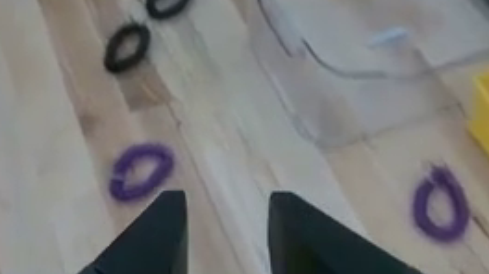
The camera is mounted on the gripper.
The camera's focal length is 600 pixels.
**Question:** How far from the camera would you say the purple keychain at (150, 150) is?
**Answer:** 0.483 metres

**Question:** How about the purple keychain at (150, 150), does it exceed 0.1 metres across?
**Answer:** nope

